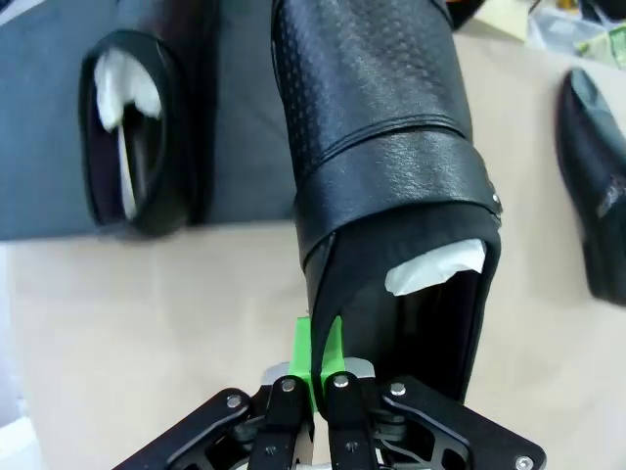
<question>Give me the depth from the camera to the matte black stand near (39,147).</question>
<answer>That's 26.2 centimeters.</answer>
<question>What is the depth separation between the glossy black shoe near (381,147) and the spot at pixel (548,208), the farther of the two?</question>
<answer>About 22.7 centimeters further away.</answer>
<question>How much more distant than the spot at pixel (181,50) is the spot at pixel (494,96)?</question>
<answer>About 14.9 centimeters.</answer>
